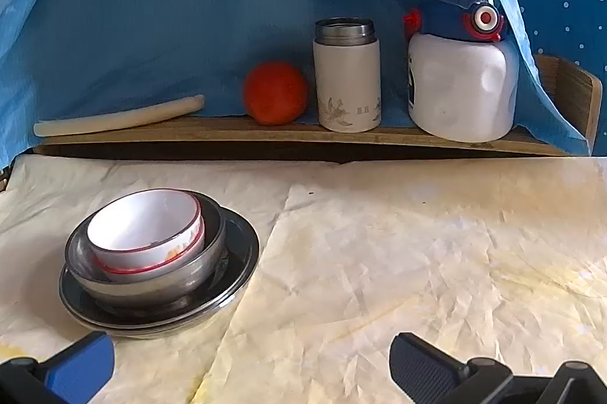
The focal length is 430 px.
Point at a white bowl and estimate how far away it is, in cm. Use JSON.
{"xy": [145, 230], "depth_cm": 33.5}
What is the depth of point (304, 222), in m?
0.407
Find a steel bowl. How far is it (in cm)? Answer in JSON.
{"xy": [157, 291], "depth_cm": 28.0}
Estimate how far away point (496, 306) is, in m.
0.281
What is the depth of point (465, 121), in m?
0.355
